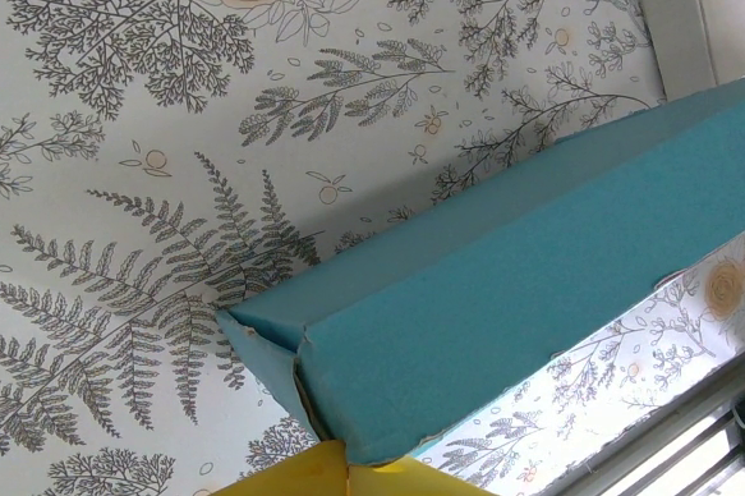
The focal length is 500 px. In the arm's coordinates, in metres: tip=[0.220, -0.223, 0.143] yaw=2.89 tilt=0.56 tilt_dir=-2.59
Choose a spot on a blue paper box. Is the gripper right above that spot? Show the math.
Blue paper box: pixel (400, 335)
Where the gripper would land: (315, 433)
Gap right in the picture: about 0.015 m
Gap up in the picture: about 0.022 m
Picture right, in the arm's axes = (cos(yaw), sin(yaw)) = (cos(2.89), sin(2.89)) = (-0.969, 0.249)
Picture up, in the arm's axes = (-sin(yaw), cos(yaw)) = (-0.249, -0.969)
Move = gap right * picture right + gap up * picture up = 0.015 * (-0.969, 0.249) + 0.022 * (-0.249, -0.969) = (-0.020, -0.018) m
New position = tip + move = (0.220, -0.223) + (-0.020, -0.018) = (0.200, -0.241) m
Length of the move = sqrt((-0.020)^2 + (-0.018)^2) = 0.027 m
Lined up (within 0.02 m)? 0.027 >= 0.02, so no
